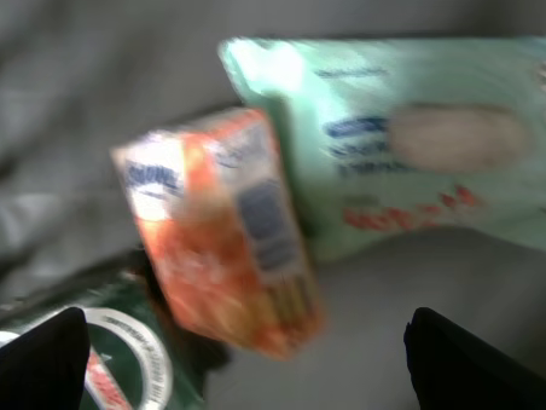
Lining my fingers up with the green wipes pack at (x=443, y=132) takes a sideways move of 6.5 centimetres right.
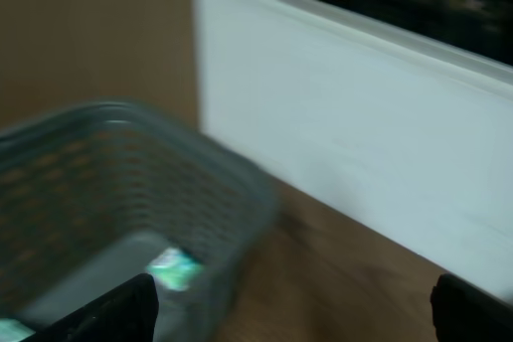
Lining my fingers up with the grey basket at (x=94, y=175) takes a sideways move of 27.7 centimetres left.
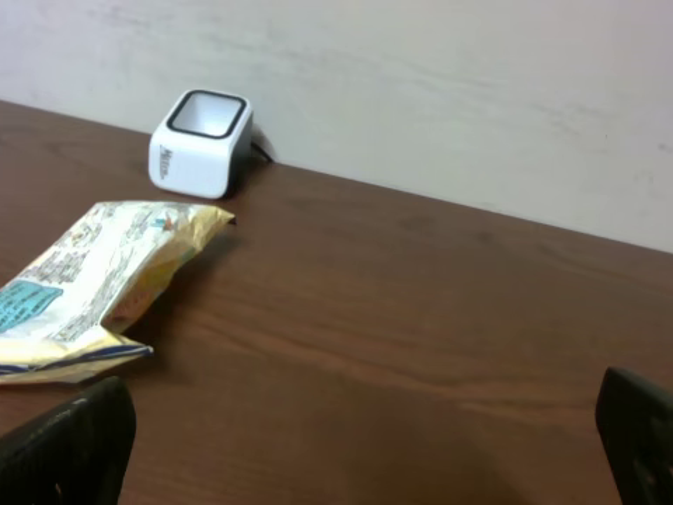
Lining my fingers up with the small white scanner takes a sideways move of 16.9 centimetres left.
